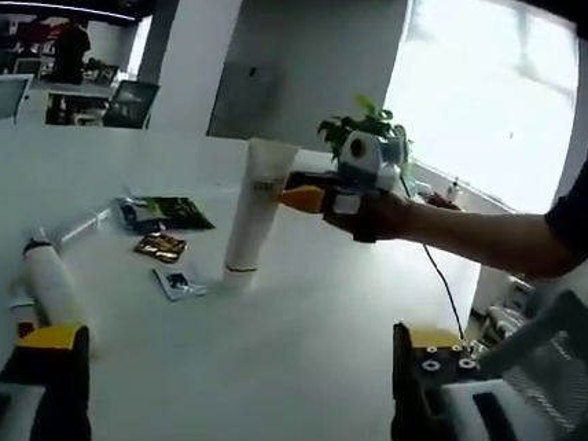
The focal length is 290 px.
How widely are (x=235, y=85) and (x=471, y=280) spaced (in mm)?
3564

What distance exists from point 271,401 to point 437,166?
2522 mm

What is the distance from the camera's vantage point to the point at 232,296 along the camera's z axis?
0.342m

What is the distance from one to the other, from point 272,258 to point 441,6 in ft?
9.542

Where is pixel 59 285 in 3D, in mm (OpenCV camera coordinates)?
(-204, 64, 192)

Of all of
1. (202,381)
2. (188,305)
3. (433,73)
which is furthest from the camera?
(433,73)

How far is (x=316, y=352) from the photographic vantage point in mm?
300

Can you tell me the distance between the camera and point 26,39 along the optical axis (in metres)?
2.185

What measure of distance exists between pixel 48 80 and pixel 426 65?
3925 mm

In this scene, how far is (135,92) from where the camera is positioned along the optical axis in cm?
182.5

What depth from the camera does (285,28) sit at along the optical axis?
9.794 ft

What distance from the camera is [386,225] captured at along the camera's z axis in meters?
0.379

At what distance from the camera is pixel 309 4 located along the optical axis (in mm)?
2729

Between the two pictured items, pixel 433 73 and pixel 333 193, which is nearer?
pixel 333 193

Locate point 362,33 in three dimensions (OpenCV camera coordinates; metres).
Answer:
(0.771, -1.847, 2.446)

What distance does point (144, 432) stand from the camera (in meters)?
0.151

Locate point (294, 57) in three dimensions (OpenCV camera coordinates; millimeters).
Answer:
(68, -1866, 2967)

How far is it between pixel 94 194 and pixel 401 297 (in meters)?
0.574

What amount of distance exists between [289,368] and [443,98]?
2607 mm

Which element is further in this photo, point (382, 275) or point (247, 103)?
point (247, 103)

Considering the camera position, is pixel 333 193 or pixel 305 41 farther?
pixel 305 41

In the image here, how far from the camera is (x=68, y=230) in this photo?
277 mm

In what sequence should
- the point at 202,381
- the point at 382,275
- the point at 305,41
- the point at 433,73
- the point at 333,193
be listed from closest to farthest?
the point at 202,381 → the point at 333,193 → the point at 382,275 → the point at 433,73 → the point at 305,41
